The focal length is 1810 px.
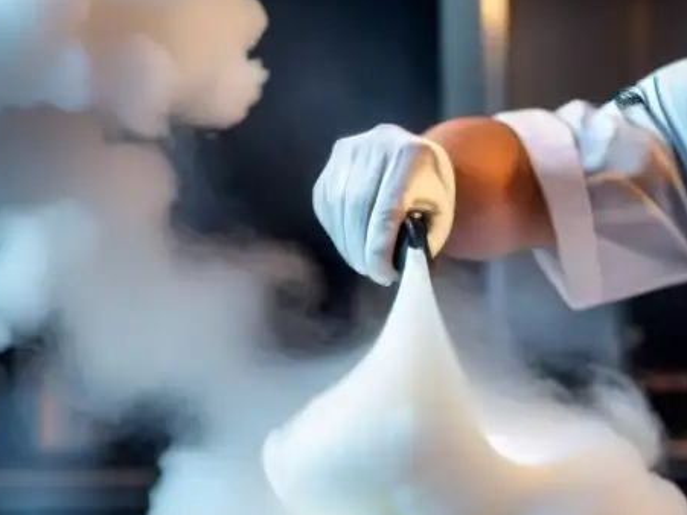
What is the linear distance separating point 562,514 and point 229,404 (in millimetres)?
671

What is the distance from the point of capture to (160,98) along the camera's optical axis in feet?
5.81

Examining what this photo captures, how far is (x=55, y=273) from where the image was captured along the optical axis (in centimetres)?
178

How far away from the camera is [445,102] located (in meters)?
3.13

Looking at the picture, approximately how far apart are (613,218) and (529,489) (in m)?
0.86

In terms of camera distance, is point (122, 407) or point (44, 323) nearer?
point (44, 323)

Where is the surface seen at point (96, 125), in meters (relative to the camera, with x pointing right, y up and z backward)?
(-0.24, 0.13, -1.81)

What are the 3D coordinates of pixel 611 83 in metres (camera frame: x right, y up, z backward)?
(0.51, 0.33, -3.44)

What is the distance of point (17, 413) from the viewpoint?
334 cm

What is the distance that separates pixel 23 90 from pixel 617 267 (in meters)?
0.76

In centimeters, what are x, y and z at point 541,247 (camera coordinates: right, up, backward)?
(23, 1, -209)

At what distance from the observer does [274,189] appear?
3533 millimetres

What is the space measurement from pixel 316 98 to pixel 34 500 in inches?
37.5

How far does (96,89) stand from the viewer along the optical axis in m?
1.71

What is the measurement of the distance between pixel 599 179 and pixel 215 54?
1.60 feet

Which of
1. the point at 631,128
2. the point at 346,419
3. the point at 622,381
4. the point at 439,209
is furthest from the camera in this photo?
the point at 622,381

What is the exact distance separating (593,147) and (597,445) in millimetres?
781

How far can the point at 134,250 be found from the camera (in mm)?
1894

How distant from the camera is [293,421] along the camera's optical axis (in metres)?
1.35

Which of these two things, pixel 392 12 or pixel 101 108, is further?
pixel 392 12

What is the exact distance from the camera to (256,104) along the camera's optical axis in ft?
11.6

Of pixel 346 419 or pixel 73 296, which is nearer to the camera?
pixel 346 419

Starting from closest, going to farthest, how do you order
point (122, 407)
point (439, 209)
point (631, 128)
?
point (439, 209) < point (631, 128) < point (122, 407)
